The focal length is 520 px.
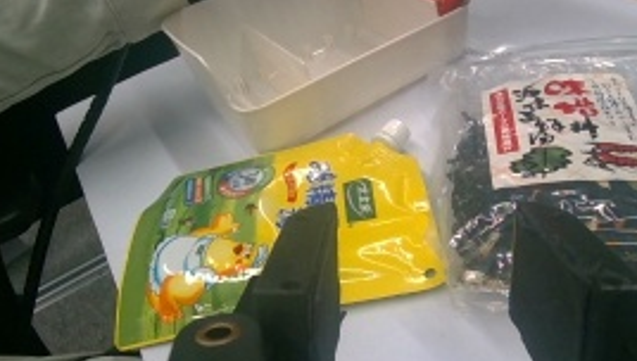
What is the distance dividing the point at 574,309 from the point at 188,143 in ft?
1.424

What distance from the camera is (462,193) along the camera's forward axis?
0.983ft

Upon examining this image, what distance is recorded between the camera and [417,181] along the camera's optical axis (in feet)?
1.092

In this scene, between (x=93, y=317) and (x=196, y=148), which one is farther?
(x=93, y=317)

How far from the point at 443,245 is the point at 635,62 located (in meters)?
0.211

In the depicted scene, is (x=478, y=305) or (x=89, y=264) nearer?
(x=478, y=305)

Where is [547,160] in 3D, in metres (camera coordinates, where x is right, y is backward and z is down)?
(0.133, -0.286, -0.012)

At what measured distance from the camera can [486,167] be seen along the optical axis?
30.1 cm

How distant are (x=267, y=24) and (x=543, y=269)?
45.2 centimetres

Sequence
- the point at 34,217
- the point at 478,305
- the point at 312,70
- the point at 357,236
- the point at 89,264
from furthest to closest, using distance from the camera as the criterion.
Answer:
the point at 89,264, the point at 312,70, the point at 34,217, the point at 357,236, the point at 478,305

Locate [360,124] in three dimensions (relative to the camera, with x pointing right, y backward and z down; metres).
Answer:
(0.035, -0.420, -0.045)

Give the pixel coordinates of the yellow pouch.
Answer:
(272, 233)

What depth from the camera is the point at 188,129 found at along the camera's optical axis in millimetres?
493

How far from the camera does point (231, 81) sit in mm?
503

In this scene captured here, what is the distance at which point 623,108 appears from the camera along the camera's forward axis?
0.314 m

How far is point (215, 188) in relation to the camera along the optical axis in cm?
37.7

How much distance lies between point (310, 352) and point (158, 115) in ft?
1.608

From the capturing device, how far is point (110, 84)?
1.675 feet
